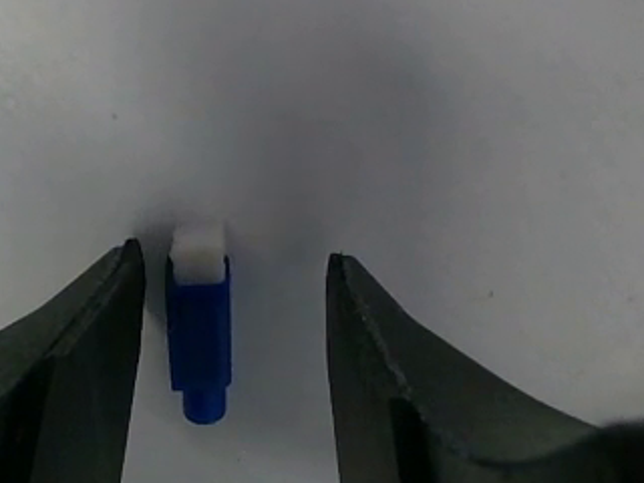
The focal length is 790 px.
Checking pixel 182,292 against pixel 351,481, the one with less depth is pixel 351,481.
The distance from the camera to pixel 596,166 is 160 mm.
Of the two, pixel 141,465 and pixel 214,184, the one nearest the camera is pixel 214,184.
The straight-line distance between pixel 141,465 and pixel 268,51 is 97 mm.
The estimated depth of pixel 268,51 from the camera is 138 mm.
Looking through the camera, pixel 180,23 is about 133 mm away.
